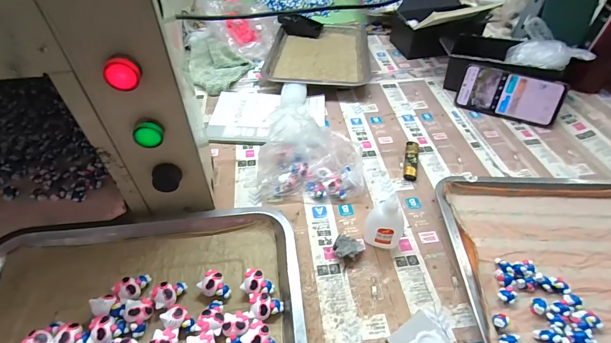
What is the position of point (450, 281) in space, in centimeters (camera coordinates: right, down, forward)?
(16.8, 12.7, 38.0)

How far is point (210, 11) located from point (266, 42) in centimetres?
15.4

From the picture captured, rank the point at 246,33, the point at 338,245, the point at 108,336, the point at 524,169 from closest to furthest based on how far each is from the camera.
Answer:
the point at 108,336 < the point at 338,245 < the point at 524,169 < the point at 246,33

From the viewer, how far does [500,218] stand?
0.438 meters

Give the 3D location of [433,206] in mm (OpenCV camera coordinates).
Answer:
(177, 49, 455)

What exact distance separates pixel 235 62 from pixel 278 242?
442 mm

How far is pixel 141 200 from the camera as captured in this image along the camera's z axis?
0.407m

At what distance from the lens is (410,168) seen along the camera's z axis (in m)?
0.487

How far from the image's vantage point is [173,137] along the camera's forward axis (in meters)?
0.349

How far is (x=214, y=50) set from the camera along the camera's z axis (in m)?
0.681

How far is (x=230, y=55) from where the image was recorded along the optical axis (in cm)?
68.5

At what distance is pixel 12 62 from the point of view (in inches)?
10.72

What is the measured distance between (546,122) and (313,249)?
1.508ft

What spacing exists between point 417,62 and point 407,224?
0.433m

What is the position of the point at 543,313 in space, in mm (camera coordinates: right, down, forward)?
(253, 151, 348)

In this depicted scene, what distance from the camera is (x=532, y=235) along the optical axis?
16.53 inches

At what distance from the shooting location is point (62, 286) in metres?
0.362

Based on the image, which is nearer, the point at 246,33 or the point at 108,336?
the point at 108,336

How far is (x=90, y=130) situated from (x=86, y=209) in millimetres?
148

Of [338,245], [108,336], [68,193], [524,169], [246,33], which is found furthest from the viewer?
[246,33]

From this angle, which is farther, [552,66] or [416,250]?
[552,66]

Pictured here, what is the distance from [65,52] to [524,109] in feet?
2.117

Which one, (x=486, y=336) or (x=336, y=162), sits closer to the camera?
(x=486, y=336)
